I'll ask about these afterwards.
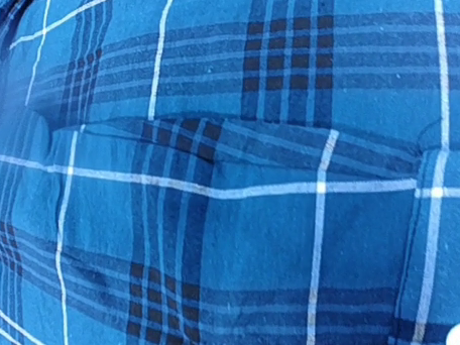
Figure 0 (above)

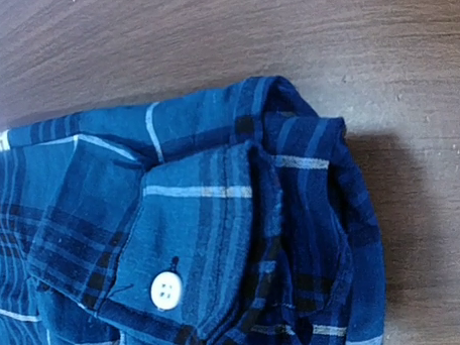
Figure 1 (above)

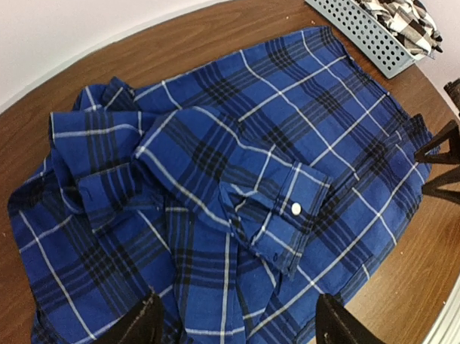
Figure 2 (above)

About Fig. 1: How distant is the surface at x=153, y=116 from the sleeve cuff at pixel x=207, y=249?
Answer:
6 cm.
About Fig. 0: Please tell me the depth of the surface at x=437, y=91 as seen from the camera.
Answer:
10 cm.
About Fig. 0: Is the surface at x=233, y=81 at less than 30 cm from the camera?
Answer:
Yes.
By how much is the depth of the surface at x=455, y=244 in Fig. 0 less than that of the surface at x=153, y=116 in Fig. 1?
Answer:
4 cm.
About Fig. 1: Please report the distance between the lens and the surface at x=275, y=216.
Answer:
9 cm.
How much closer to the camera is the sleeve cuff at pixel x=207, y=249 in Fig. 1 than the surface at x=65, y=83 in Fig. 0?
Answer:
8 cm.
